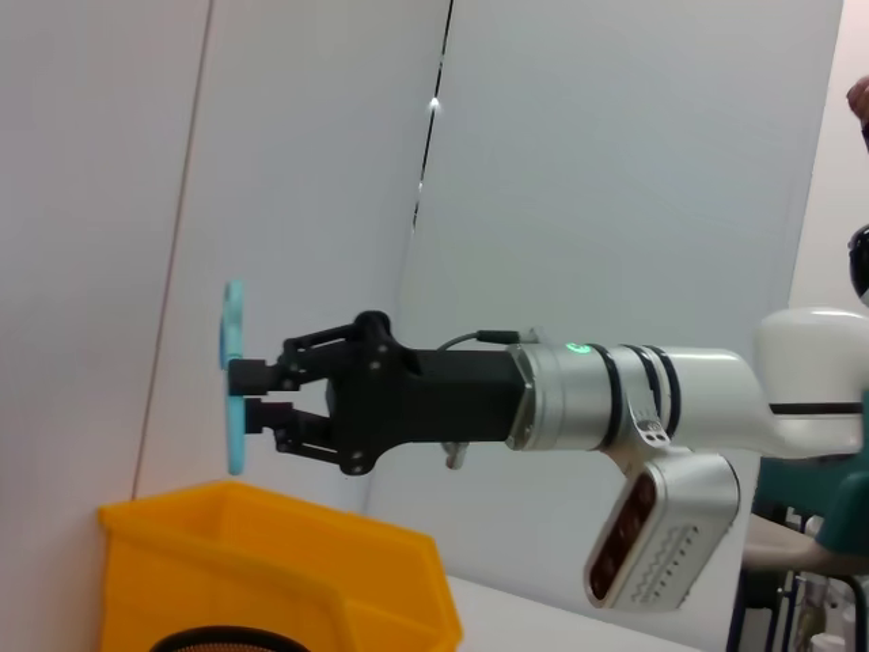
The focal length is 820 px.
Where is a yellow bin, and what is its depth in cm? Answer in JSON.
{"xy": [234, 556], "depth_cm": 50.1}
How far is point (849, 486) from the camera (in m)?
1.291
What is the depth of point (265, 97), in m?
0.630
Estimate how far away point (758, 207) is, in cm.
82.0
